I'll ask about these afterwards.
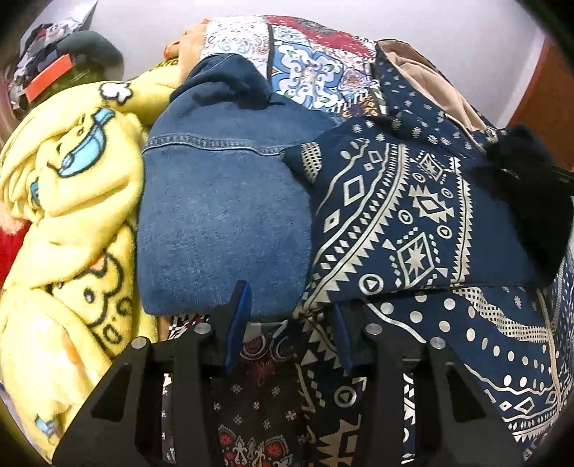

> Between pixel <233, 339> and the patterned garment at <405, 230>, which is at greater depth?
the patterned garment at <405, 230>
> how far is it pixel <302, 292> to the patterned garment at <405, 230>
0.075 m
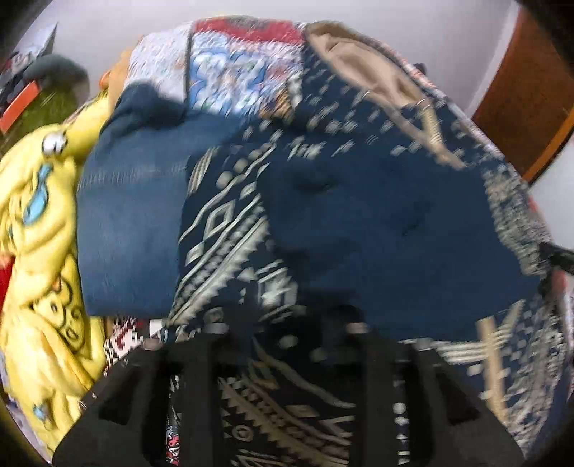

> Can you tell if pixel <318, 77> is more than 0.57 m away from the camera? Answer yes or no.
no
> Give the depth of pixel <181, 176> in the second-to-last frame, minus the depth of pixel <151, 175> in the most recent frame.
-0.047 m
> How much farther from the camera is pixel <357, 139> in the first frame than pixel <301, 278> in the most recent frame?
0.047 m
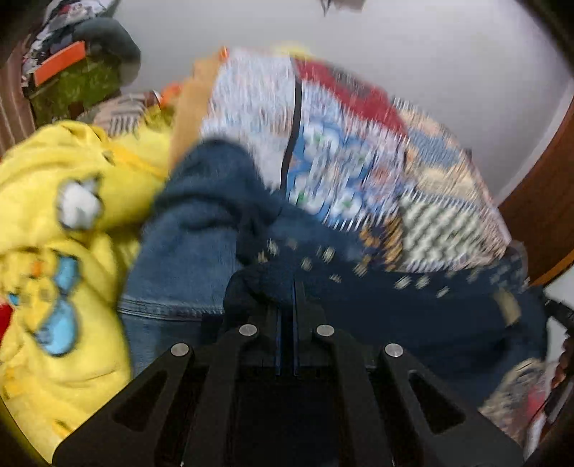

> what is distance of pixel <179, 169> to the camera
0.184 m
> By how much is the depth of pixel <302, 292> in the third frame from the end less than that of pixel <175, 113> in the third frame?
0.063 m
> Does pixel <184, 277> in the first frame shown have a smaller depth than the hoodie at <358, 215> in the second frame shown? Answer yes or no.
yes
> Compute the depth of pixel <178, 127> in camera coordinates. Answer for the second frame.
0.245 m
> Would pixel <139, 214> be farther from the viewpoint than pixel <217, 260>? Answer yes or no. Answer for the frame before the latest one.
yes
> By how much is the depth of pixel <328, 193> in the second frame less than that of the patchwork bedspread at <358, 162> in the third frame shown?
0.133 m
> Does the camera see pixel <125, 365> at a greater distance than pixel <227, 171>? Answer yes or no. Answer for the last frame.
no
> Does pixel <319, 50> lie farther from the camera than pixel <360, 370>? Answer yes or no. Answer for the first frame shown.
yes
